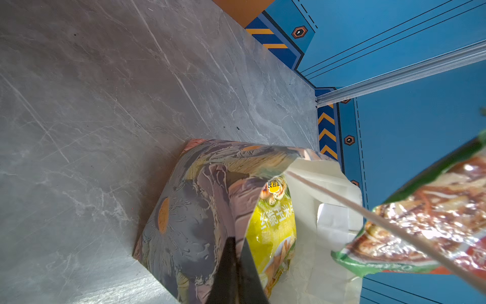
How far from the camera would you say the yellow chip bag near x=272, y=231 is? Close to 22.2 centimetres.
Which way must you shift to be aligned with the yellow chip bag near x=272, y=231: left or right? Right.
